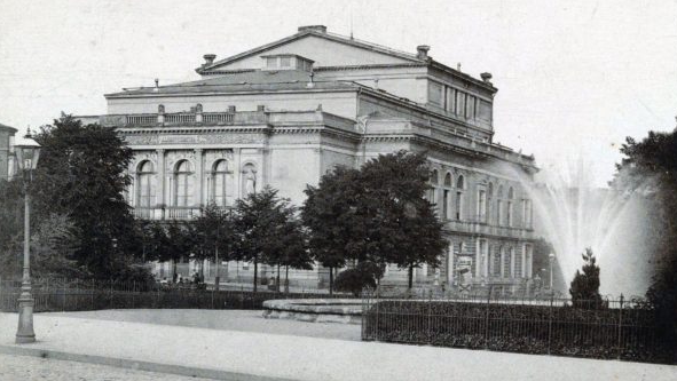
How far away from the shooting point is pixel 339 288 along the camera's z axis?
49.7 m

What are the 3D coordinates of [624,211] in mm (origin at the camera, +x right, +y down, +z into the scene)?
(12284, 884, 46868)

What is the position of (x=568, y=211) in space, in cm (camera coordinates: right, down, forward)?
(880, 79, 4178)

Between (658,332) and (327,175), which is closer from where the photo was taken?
(658,332)

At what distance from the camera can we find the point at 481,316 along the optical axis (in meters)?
25.3

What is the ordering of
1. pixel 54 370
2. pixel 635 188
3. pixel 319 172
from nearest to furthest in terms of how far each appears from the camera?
pixel 54 370, pixel 635 188, pixel 319 172

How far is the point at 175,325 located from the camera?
102 feet

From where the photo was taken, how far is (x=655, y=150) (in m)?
35.9

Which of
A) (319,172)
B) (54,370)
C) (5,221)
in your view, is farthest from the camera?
(319,172)

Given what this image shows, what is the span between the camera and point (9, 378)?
18.7 m

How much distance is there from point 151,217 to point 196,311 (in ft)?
98.2

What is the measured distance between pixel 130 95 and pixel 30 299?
53.9 meters

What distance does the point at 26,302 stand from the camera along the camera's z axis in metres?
24.8

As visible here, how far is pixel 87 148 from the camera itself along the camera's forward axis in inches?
1806

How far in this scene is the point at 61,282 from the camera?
38.1 meters

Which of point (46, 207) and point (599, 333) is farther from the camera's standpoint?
point (46, 207)

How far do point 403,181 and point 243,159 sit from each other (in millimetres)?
15530

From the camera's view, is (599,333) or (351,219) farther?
(351,219)

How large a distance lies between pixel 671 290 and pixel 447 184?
187 ft

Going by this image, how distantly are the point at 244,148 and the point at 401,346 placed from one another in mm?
42679

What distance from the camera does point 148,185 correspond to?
70.8 m

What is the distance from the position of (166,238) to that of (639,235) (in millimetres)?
26203

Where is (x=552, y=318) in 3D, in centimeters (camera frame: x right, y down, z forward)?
(470, 282, 2400)
